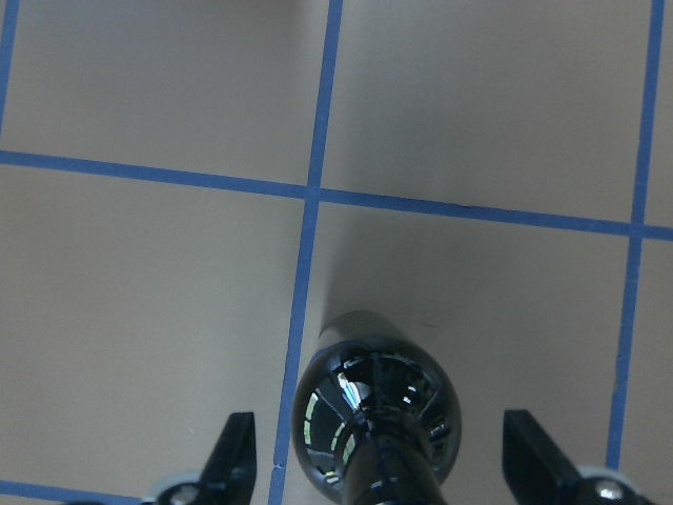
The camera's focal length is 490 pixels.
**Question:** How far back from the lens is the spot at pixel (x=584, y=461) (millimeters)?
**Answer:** It's roughly 354 millimeters from the lens.

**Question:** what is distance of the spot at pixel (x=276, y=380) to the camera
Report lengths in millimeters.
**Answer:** I'd estimate 353 millimeters.

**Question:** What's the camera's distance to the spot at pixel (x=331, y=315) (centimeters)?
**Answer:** Roughly 35.5 centimeters.

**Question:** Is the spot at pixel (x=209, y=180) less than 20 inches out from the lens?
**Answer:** Yes

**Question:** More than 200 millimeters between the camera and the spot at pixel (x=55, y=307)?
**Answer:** Yes

